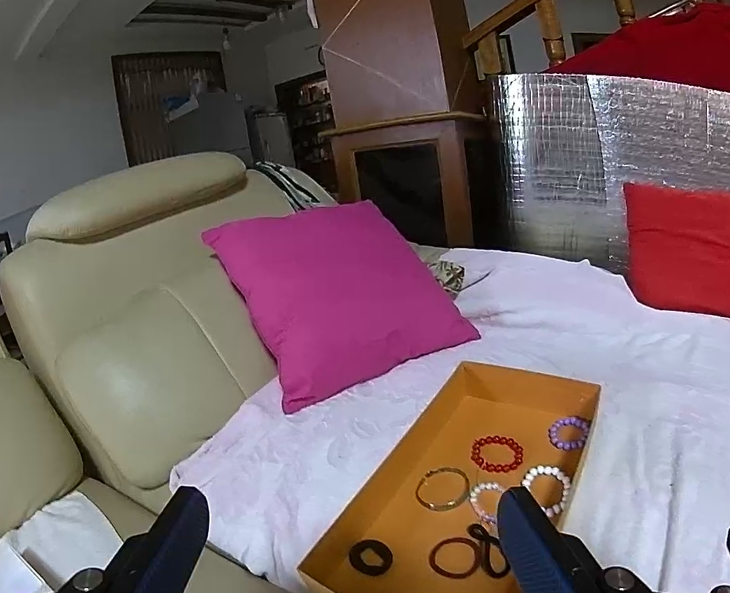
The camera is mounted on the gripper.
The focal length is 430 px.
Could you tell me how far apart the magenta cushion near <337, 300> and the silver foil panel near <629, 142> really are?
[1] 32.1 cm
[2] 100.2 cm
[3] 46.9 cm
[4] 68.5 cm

2

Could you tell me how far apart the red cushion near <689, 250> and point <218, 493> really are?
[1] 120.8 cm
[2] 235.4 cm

1

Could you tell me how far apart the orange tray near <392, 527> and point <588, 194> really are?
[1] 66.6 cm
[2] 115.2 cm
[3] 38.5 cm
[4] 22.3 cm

2

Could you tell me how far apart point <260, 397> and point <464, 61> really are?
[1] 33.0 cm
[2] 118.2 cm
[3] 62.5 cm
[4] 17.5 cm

2

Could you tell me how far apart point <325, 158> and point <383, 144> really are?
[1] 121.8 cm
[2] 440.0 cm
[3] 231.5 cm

2

